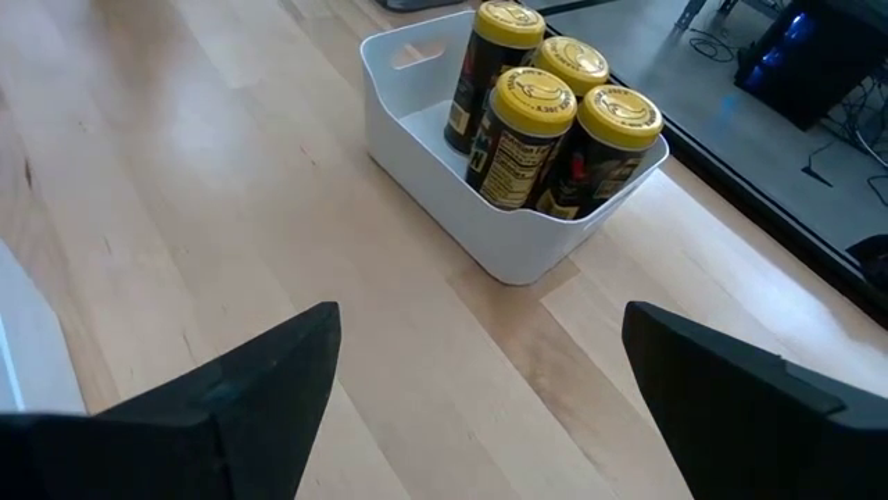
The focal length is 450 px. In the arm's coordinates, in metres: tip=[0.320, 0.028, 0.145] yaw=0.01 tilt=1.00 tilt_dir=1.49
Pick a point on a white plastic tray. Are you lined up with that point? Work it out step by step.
White plastic tray: pixel (519, 240)
Spot straight below the gripper: (420, 462)
Gap right in the image ≈ 0.050 m
Gap up in the image ≈ 0.116 m
Image right, in the arm's axes = (cos(yaw), sin(yaw)) = (cos(0.01), sin(0.01)) = (1.000, 0.010)
Image up, in the arm's axes = (-sin(yaw), cos(yaw)) = (-0.010, 1.000)
Move = gap right × image right + gap up × image up = 0.050 × (1.000, 0.010) + 0.116 × (-0.010, 1.000) = (0.049, 0.117) m
Goal = tip + move = (0.320, 0.028) + (0.049, 0.117) = (0.369, 0.145) m
Length of the move = √(0.049² + 0.117²) = 0.127 m
Lined up (within 0.02 m)? 0.127 ≥ 0.02, so no
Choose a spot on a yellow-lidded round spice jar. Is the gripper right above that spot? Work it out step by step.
Yellow-lidded round spice jar: pixel (532, 111)
Spot straight below the gripper: (420, 462)
Gap right in the image ≈ 0.045 m
Gap up in the image ≈ 0.158 m
Image right, in the arm's axes = (cos(yaw), sin(yaw)) = (cos(0.01), sin(0.01)) = (1.000, 0.010)
Image up, in the arm's axes = (-sin(yaw), cos(yaw)) = (-0.010, 1.000)
Move = gap right × image right + gap up × image up = 0.045 × (1.000, 0.010) + 0.158 × (-0.010, 1.000) = (0.043, 0.158) m
Goal = tip + move = (0.320, 0.028) + (0.043, 0.158) = (0.363, 0.186) m
Length of the move = √(0.043² + 0.158²) = 0.164 m
Lined up (within 0.02 m)? 0.164 ≥ 0.02, so no
